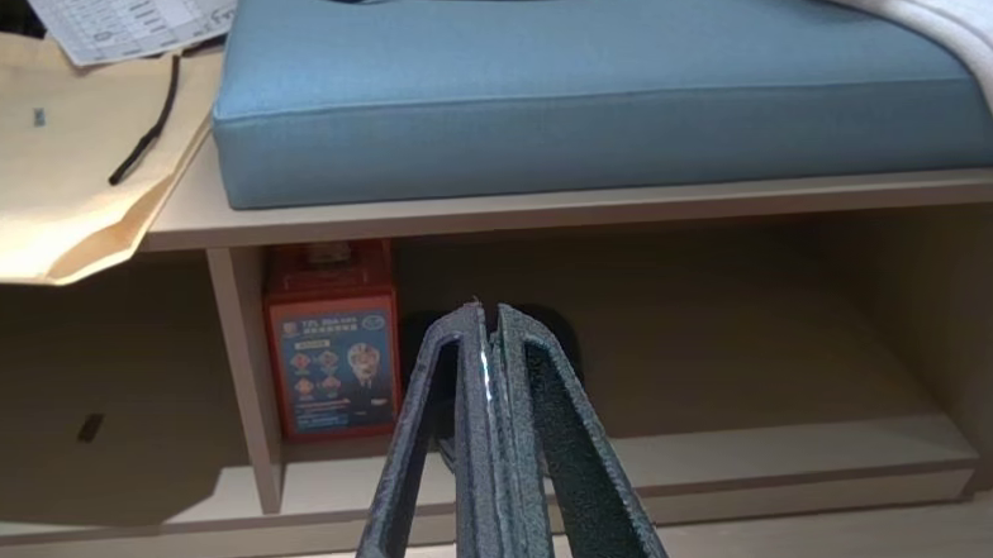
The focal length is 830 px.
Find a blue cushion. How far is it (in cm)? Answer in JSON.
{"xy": [657, 74], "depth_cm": 64.2}
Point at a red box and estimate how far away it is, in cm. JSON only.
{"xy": [331, 289], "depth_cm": 85.4}
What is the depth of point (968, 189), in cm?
68.5
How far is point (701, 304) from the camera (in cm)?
113.4
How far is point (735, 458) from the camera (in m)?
0.93
